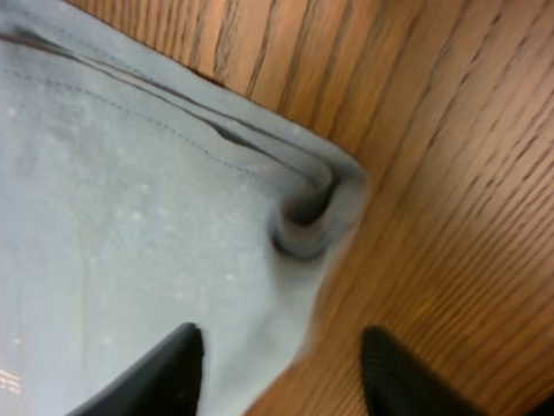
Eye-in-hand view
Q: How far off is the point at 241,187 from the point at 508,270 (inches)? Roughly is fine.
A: Best guess: 4 inches.
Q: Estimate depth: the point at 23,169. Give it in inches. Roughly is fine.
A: The point at 23,169 sits about 6 inches away.
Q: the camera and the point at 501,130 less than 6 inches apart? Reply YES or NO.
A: YES
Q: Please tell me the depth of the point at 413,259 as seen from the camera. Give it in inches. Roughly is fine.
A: That's 6 inches.
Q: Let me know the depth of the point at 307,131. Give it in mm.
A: 130 millimetres.
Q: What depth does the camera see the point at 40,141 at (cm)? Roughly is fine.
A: It's 15 centimetres away.
